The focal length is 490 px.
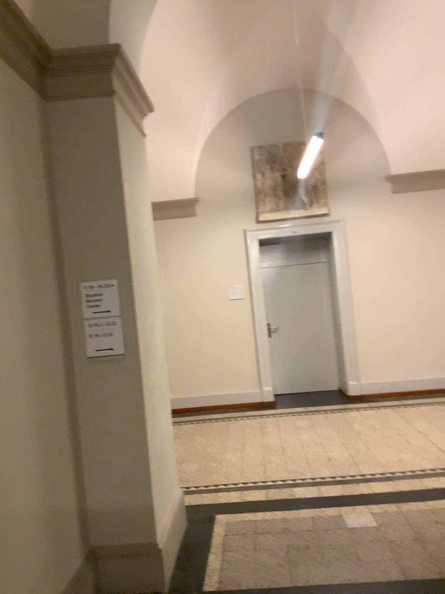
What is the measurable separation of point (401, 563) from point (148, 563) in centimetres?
140

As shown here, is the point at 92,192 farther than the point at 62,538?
Yes

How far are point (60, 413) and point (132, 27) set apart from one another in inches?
85.2

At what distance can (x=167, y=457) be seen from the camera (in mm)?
2992

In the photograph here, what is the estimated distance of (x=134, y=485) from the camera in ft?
9.10

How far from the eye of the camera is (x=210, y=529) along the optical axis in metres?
3.34

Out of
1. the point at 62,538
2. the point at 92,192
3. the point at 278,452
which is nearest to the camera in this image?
the point at 62,538

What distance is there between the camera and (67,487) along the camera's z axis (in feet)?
8.27

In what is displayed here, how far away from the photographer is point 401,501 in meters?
3.50

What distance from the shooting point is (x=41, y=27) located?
256 cm

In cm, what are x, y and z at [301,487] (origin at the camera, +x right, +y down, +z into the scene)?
(63, 156, 389)

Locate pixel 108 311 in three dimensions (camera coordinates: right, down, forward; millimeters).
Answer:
(-631, 114, 2754)

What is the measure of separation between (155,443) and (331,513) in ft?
4.60

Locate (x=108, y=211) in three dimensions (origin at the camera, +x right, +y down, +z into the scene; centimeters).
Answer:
(-63, -45, 277)

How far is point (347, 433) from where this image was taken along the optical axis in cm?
497

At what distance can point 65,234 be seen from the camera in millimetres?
2727

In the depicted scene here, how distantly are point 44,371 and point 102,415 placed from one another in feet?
1.70

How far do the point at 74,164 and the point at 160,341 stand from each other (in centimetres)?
125

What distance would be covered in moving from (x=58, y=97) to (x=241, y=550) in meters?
2.86

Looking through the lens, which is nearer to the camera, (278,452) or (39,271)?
(39,271)

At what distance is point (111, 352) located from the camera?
275 centimetres

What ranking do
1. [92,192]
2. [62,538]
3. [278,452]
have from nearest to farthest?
[62,538] → [92,192] → [278,452]
